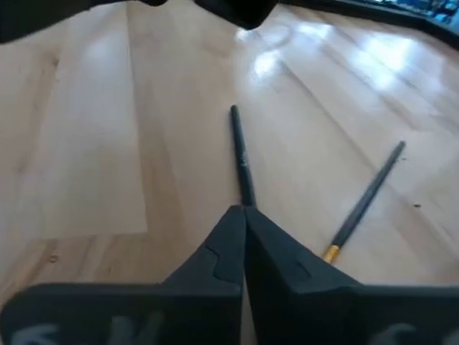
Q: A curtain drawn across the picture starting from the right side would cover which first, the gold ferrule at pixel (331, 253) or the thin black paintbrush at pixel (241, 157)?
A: the gold ferrule
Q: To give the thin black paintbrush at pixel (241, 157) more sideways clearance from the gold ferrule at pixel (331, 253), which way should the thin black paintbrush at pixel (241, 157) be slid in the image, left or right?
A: left
